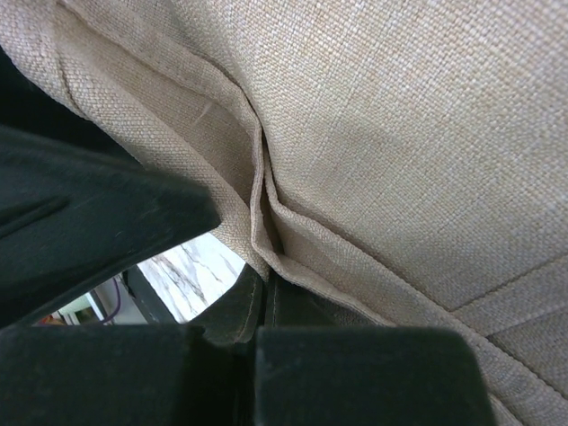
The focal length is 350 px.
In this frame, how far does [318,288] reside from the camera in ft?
0.334

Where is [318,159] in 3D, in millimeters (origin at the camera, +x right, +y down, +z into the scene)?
(9, -14, 92)

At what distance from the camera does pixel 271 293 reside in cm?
10.0

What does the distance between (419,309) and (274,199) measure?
5.1 cm

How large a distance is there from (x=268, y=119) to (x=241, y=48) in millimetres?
19

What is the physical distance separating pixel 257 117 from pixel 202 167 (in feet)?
0.075

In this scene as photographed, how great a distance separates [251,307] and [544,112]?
0.237ft

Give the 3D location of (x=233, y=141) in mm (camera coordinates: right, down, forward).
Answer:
(-17, -23, 115)

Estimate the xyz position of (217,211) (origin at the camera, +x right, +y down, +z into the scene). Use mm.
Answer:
(-18, 0, 98)

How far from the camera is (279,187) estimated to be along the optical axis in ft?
0.354

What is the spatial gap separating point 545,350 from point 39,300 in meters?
0.117

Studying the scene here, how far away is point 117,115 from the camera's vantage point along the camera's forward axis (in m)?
0.091

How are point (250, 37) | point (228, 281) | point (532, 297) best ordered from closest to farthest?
point (532, 297), point (250, 37), point (228, 281)

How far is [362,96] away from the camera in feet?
0.247

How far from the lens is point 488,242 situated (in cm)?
7.0

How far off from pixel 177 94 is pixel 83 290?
0.063 metres

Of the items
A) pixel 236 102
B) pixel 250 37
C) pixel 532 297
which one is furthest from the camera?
pixel 236 102

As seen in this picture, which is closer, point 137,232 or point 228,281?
point 137,232

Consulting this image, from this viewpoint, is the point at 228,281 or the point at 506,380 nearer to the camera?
the point at 506,380

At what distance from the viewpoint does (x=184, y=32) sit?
0.101 meters

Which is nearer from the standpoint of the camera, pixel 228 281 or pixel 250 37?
pixel 250 37

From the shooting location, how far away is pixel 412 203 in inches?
3.09

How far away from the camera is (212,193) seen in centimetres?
10.3
